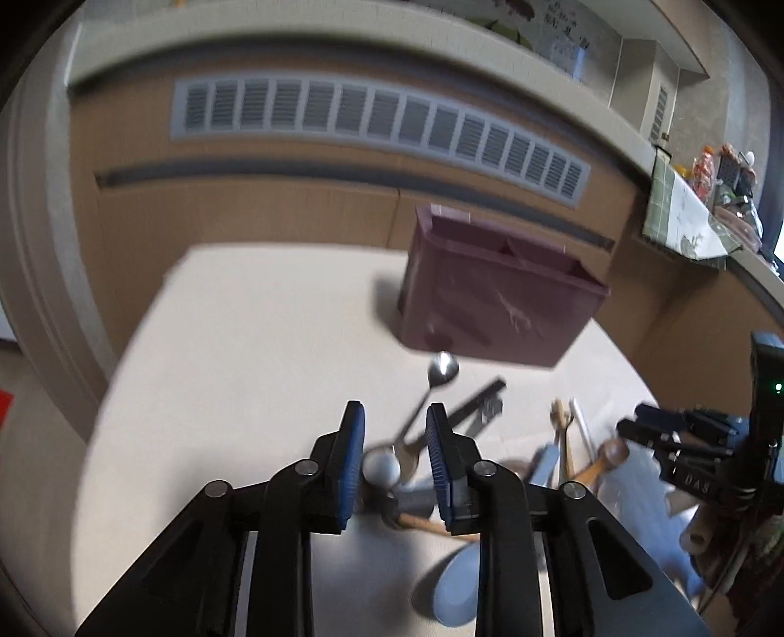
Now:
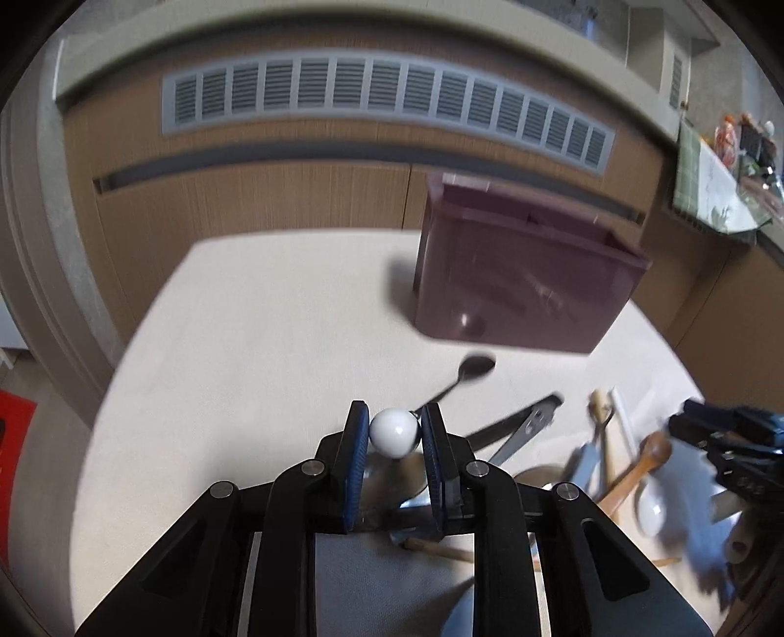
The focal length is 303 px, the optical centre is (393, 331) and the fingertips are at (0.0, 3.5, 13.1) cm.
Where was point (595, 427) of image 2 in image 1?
[557, 430]
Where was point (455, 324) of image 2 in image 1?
[436, 339]
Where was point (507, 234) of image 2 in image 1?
[485, 265]
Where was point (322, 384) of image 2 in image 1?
[319, 388]
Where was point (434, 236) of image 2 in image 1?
[422, 263]
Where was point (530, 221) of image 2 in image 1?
[506, 253]
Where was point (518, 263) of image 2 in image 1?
[494, 288]
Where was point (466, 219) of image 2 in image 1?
[451, 250]
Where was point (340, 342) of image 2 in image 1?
[334, 350]
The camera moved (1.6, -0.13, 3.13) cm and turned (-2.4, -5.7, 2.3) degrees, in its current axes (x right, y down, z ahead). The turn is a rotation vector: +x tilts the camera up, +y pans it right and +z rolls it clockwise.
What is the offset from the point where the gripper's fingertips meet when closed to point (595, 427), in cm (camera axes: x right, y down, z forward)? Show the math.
In image 1: (557, 430)
Lens distortion: too large to triangulate
Estimated depth ≈ 18.2 cm
Right of the camera ≈ 15.2 cm
Down from the camera ≈ 7.2 cm
From the fingertips = (right, down, depth) - fingertips = (15.2, 7.2, 18.2) - (0.0, 3.5, 13.1) = (15.2, 3.7, 5.1) cm
Between the fingers? no
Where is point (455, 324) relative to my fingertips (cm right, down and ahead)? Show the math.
In image 1: (436, 339)
Lens distortion: small
Without the rotation = (436, 339) rotated by (2.4, 5.7, -2.3) degrees = (467, 324)
Disparity in x = 467 - 455 = 12 px
Pixels from centre = 467 - 393 = 74 px
Depth = (focal length × move right - pixels from centre × move ahead) / disparity = (303 × 1.6 - 74 × 3.13) / 12 = (484.8 - 231.62) / 12 = 253.18 / 12 = 21.1 cm
Right of the camera = (x - centre x) × depth / focal length = (455 - 393) × 21.1 / 303 = 4.3 cm
Down from the camera = (y - centre y) × depth / focal length = (324 - 331) × 21.1 / 303 = -0.5 cm
From the fingertips = (right, down, depth) - fingertips = (4.3, -0.5, 21.1) - (0.0, 3.5, 13.1) = (4.3, -4.0, 8.0) cm
Between the fingers? no
